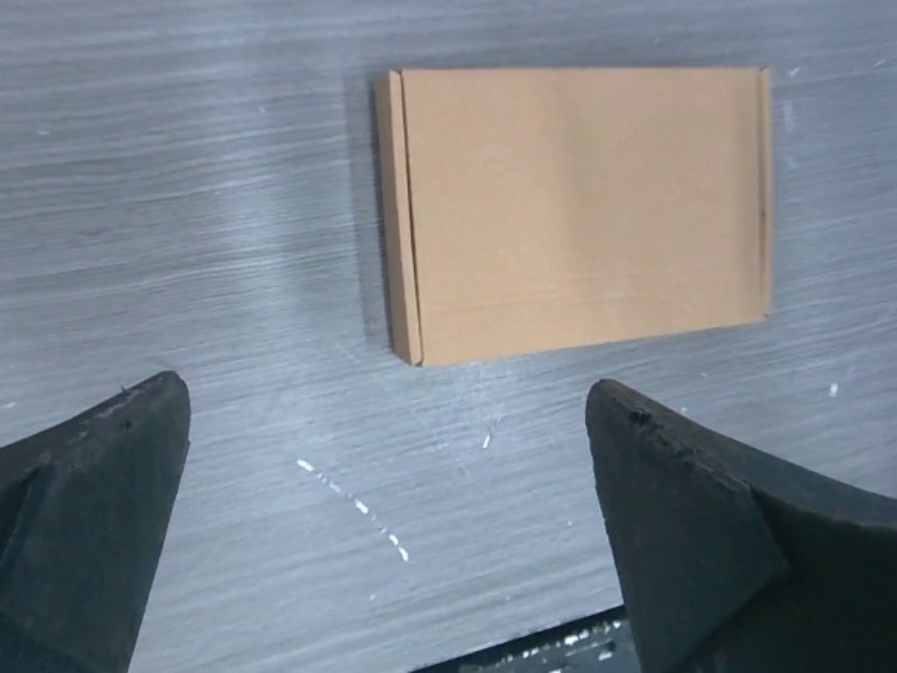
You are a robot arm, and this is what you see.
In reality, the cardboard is 0.129m wide.
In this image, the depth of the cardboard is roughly 0.314m.
